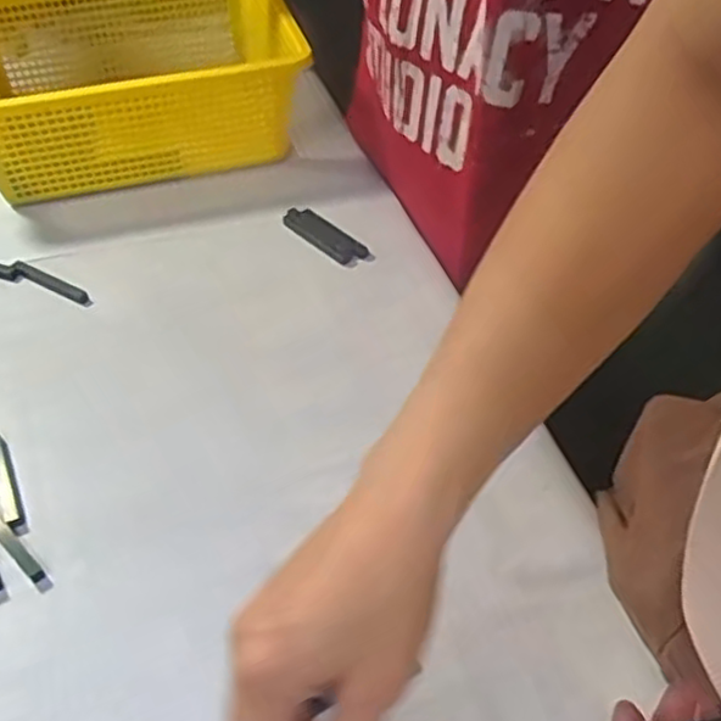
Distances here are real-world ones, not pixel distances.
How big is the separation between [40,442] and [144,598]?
14.5 centimetres

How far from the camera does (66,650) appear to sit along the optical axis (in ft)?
1.33

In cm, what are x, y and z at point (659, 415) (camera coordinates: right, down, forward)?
(15.8, 3.0, 42.2)

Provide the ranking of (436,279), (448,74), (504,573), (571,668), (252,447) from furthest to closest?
1. (436,279)
2. (448,74)
3. (252,447)
4. (504,573)
5. (571,668)

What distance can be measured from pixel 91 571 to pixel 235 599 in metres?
0.09

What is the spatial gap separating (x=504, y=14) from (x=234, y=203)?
29.6 centimetres

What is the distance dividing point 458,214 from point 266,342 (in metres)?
0.17

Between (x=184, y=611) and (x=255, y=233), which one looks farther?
(x=255, y=233)

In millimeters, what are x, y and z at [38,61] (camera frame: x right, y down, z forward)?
(-329, -303, 832)

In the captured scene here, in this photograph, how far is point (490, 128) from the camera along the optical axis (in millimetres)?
548

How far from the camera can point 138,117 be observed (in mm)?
660

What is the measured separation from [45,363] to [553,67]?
1.297ft

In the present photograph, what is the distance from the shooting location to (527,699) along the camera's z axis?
39.1 centimetres

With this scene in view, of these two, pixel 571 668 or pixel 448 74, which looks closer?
pixel 571 668

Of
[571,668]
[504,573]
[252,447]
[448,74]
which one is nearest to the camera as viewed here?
[571,668]

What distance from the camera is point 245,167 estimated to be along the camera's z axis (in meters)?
0.73

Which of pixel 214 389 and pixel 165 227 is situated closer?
pixel 214 389

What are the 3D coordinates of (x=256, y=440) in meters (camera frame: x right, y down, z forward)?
(-0.068, 0.053, 0.515)

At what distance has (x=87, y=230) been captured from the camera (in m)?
0.68

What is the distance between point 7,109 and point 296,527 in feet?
1.30

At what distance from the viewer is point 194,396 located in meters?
0.54

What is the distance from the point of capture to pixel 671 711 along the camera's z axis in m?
0.29

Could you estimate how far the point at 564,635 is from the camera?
16.42 inches
